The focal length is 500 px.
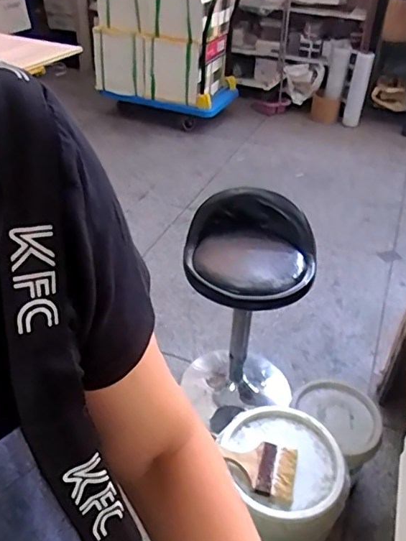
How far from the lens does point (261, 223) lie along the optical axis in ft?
4.59

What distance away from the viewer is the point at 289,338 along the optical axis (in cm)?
189.2

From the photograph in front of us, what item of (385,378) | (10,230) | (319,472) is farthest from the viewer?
(385,378)

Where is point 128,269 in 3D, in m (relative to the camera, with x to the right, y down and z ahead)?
(-0.042, 0.000, 0.284)

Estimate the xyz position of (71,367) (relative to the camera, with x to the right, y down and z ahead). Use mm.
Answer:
(-58, 43, 221)

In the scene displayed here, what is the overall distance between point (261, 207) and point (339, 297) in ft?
2.87

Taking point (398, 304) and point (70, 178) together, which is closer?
point (70, 178)

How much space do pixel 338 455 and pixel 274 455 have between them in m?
0.14

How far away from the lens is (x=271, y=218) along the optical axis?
1.40m

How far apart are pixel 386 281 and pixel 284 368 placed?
692 millimetres

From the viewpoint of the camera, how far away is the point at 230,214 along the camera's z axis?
1.42 metres

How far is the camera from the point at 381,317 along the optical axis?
197.8 cm

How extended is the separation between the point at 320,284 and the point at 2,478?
2065 mm

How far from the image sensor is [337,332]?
1904 mm

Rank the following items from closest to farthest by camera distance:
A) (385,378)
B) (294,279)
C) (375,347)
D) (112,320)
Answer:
(112,320)
(294,279)
(385,378)
(375,347)

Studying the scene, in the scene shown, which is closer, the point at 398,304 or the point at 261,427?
the point at 261,427

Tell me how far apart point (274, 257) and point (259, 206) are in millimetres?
191

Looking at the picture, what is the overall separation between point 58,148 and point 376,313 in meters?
1.95

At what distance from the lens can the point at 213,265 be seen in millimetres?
1319

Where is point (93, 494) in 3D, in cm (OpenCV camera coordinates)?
(-5.0, 10.4, 23.1)

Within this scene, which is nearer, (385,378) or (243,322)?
(243,322)

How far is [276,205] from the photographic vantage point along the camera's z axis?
1.41 meters

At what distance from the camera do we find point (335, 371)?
5.819ft
